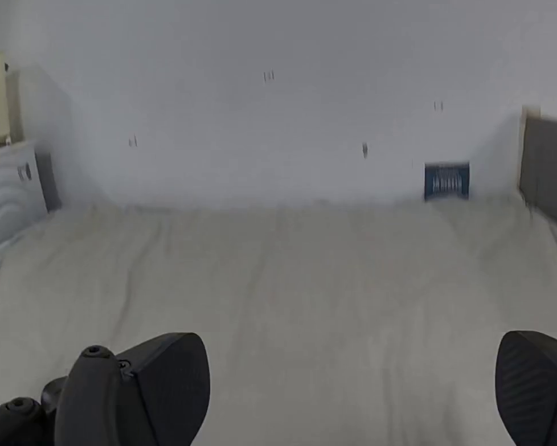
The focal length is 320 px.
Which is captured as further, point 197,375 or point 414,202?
point 414,202

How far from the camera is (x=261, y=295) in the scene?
2.169 ft

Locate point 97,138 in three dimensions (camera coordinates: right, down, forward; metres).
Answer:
(-0.878, -0.364, 1.375)

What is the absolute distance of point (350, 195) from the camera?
1.193 metres

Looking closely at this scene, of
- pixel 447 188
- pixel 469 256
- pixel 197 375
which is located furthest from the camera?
pixel 447 188

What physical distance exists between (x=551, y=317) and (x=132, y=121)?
5.053 feet

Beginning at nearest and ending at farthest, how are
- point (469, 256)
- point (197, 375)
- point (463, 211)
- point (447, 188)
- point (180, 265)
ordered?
point (197, 375), point (469, 256), point (180, 265), point (463, 211), point (447, 188)

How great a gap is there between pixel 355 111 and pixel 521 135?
2.035ft

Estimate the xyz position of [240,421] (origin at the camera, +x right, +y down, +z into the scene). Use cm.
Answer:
(-6.6, 27.0, 39.7)

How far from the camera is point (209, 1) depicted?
1.034m

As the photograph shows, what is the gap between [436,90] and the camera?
974mm

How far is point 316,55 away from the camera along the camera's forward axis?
1.029 metres

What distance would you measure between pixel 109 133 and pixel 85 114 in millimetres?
184

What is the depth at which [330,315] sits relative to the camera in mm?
573

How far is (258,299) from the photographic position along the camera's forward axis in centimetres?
65.1

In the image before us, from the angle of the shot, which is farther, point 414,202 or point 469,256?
point 414,202

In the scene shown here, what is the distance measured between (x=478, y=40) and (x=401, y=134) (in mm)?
460

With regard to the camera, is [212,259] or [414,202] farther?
[414,202]

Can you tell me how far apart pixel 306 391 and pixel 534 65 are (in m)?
1.278

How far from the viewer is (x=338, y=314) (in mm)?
571

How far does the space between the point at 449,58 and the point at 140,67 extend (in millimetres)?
1223

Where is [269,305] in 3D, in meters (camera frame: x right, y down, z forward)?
(-0.022, 0.161, 0.630)

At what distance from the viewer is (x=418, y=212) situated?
969 mm
